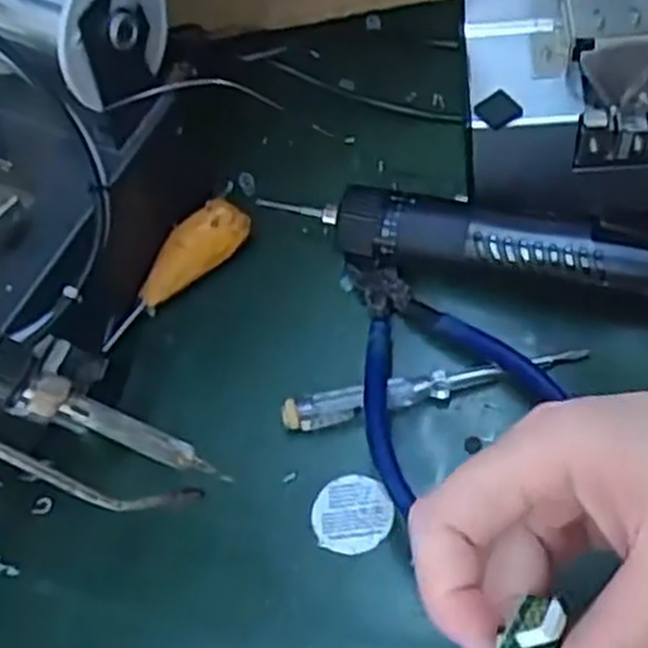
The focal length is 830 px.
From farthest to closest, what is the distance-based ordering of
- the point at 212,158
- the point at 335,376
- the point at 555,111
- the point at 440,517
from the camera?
the point at 212,158
the point at 335,376
the point at 555,111
the point at 440,517

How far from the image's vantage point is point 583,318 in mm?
386

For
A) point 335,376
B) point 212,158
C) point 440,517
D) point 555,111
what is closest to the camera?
point 440,517

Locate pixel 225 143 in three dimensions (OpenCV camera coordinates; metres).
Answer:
(-0.050, -0.095, 0.442)

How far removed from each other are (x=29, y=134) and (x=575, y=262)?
10.02 inches

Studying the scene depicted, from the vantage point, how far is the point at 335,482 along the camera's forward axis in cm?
36.9

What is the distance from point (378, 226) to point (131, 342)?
13.2 cm

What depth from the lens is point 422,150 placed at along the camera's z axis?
1.435 feet

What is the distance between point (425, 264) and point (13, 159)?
189 mm

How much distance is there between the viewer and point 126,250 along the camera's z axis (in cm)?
43.4

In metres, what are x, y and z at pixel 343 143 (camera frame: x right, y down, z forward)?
(0.012, -0.098, 0.448)

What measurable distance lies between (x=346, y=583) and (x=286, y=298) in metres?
0.14

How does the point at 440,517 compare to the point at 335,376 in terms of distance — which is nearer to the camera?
the point at 440,517

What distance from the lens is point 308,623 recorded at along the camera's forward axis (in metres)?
0.34

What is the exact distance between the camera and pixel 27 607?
37.1 centimetres

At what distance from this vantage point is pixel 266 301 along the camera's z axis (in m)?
0.42

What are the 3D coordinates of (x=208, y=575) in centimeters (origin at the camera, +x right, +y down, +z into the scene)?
(-4.7, 10.4, 35.8)

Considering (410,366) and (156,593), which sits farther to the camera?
(410,366)

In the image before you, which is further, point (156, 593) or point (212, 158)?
point (212, 158)

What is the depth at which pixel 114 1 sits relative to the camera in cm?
34.6

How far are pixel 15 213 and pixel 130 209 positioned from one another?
0.08 m

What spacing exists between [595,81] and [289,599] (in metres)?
0.25

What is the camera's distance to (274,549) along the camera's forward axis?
0.36 meters
